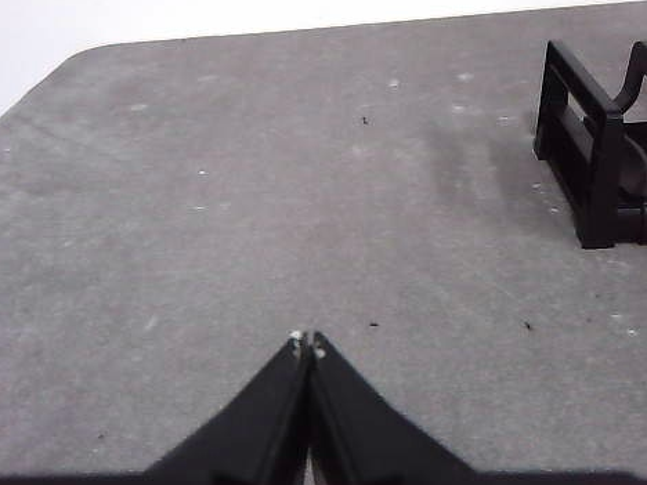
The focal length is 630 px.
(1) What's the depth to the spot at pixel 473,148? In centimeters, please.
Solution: 46.0 centimeters
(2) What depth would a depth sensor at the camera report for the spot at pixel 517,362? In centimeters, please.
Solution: 28.7 centimeters
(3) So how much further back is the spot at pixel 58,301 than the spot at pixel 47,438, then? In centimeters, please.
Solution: 7.7 centimeters
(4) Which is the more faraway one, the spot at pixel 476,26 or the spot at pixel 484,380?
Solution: the spot at pixel 476,26
